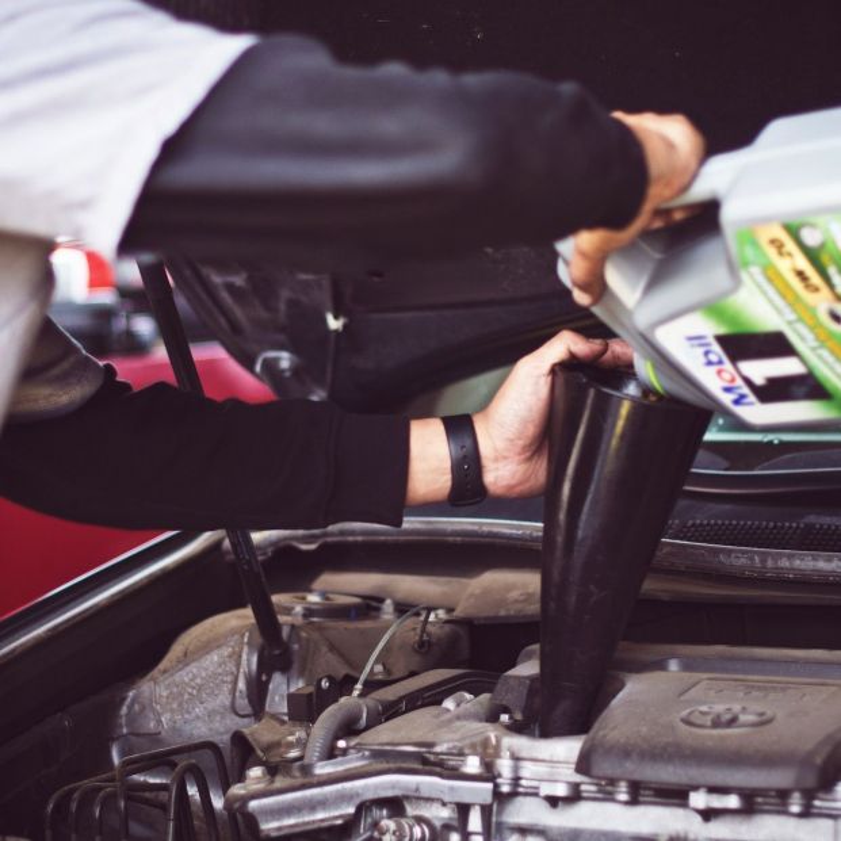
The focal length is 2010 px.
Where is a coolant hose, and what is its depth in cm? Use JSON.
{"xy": [340, 725], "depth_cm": 142.3}
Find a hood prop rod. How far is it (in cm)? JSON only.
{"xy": [234, 536], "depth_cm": 163.8}
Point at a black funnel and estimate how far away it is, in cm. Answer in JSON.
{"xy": [603, 526], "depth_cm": 131.8}
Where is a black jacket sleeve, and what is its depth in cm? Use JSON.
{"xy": [383, 163], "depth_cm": 108.7}
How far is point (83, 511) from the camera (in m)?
1.442
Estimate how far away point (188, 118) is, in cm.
110.2
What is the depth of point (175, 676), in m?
1.665
